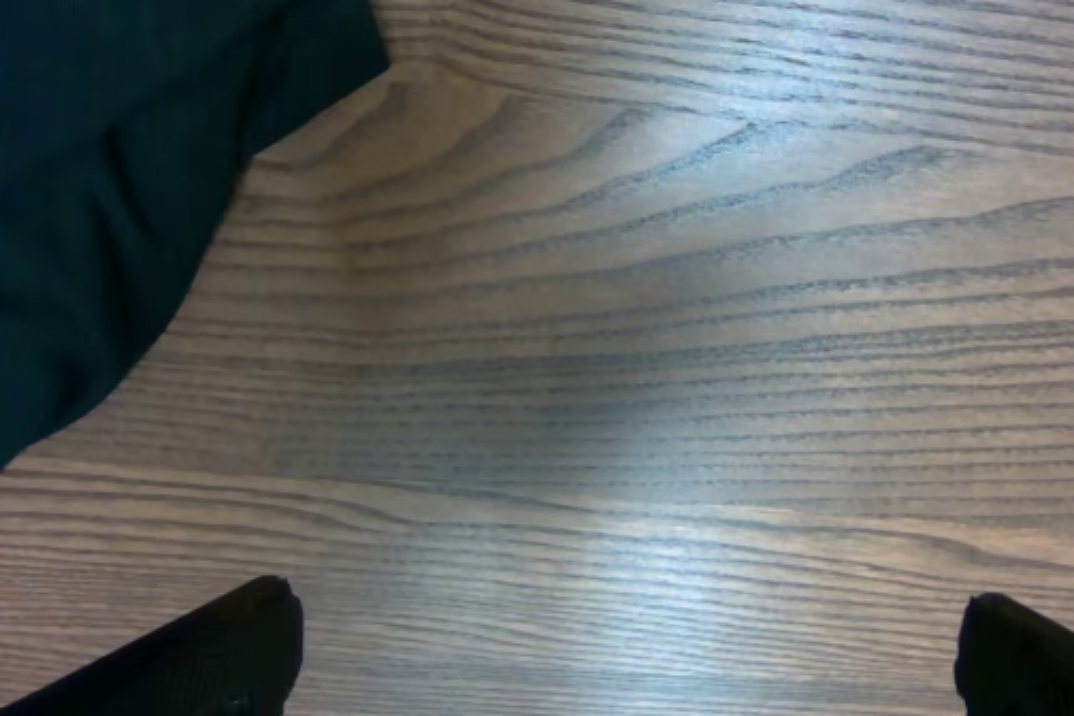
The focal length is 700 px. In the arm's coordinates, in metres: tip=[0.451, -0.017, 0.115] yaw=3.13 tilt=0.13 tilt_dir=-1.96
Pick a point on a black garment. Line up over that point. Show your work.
Black garment: pixel (128, 86)
Going straight down, the gripper lands at: (613, 351)
Offset right in the image ≈ -0.113 m
Offset up in the image ≈ 0.073 m
Image right, in the arm's axes = (cos(yaw), sin(yaw)) = (cos(3.13), sin(3.13)) = (-1.000, 0.012)
Image up, in the arm's axes = (-sin(yaw), cos(yaw)) = (-0.012, -1.000)
Move = offset right · image right + offset up · image up = -0.113 · (-1.000, 0.012) + 0.073 · (-0.012, -1.000) = (0.112, -0.074) m
New position = tip + move = (0.451, -0.017) + (0.112, -0.074) = (0.563, -0.091) m
Length of the move = √(0.112² + (-0.074)²) = 0.134 m
Lined up before the move (within 0.02 m)? 0.134 ≥ 0.02, so no
